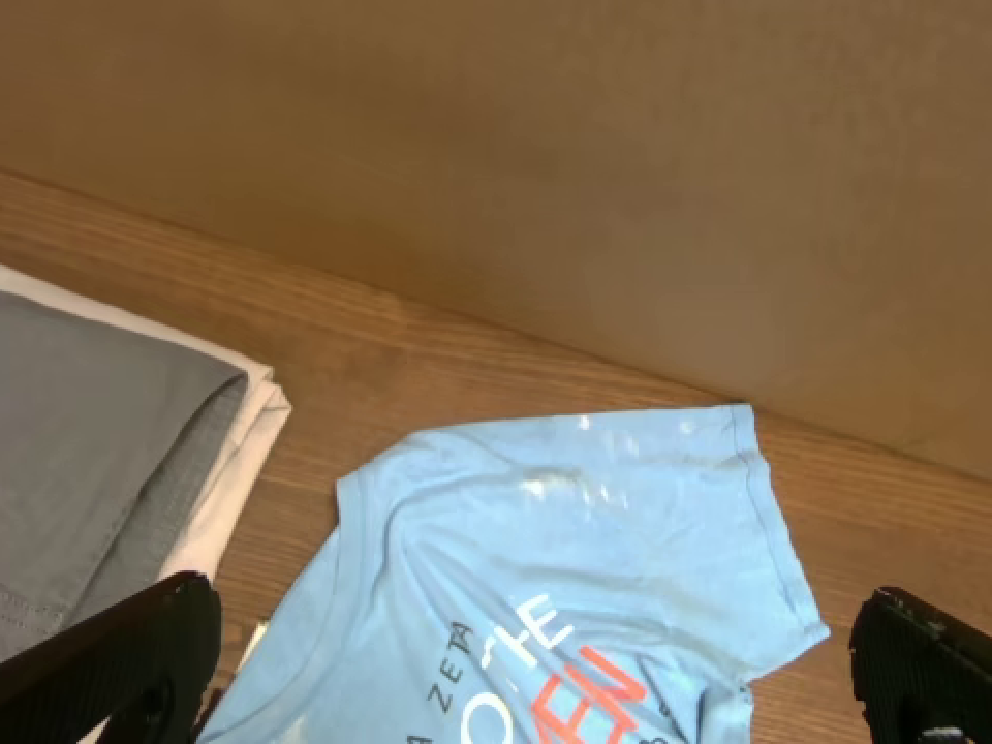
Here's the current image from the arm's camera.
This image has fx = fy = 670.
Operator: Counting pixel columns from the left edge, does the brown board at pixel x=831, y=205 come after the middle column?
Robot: Yes.
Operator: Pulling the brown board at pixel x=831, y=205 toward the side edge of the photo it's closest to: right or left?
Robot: Right.
